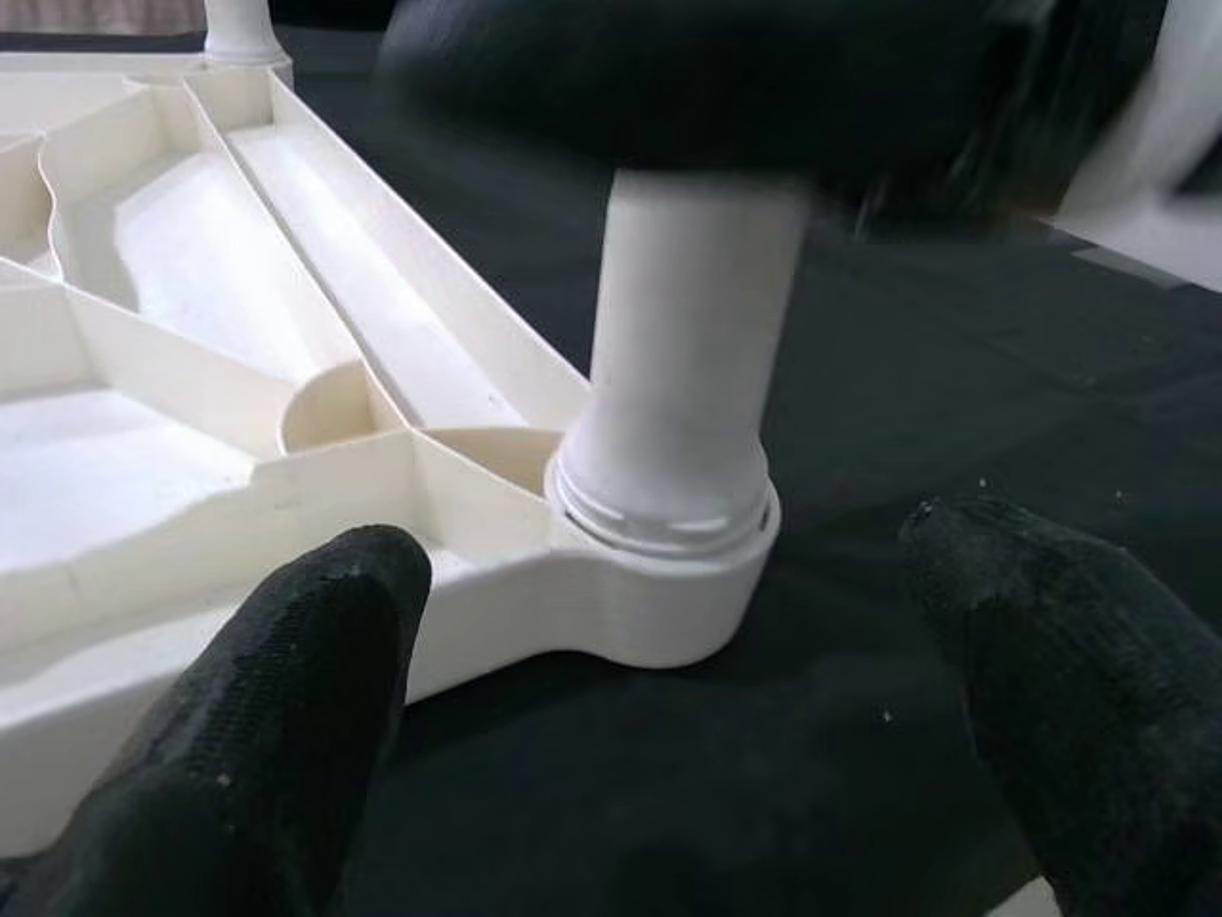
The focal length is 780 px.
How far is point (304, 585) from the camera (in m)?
0.077
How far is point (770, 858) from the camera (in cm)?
16.5
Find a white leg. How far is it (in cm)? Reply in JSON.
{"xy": [659, 472], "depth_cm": 16.5}
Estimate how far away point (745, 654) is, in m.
0.207
